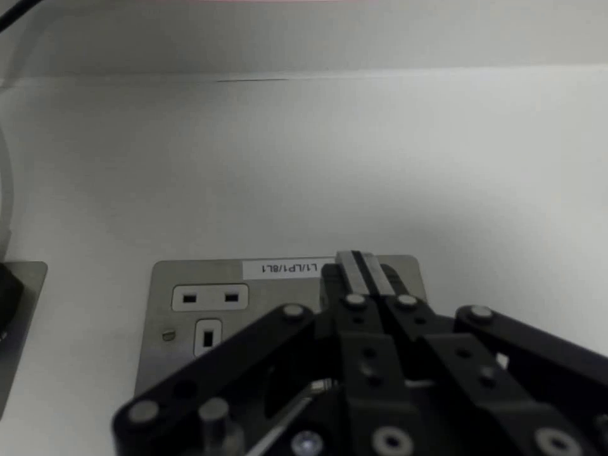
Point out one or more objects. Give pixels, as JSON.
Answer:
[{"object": "socket plate", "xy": [280, 300]}]

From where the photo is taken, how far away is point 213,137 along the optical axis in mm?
296

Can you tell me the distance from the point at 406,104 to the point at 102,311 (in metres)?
0.247

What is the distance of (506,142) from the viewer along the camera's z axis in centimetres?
30.7

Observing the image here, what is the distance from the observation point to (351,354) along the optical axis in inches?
3.80

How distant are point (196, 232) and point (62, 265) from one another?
7.6 cm

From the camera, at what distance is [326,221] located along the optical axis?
26.1 centimetres

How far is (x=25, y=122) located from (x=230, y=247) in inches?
7.35

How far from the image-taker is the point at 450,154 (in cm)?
29.8

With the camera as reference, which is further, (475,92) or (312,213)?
(475,92)

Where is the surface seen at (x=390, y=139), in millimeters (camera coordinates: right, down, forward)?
(59, -61, 304)

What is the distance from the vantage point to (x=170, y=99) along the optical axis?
317 millimetres

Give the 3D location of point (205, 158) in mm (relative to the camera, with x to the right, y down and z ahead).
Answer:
(-66, -47, 285)

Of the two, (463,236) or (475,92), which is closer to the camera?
(463,236)

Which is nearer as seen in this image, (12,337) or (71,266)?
(12,337)

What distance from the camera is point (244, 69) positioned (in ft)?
1.084

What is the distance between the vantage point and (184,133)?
0.972 feet

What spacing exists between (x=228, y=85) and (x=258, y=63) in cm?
2.8
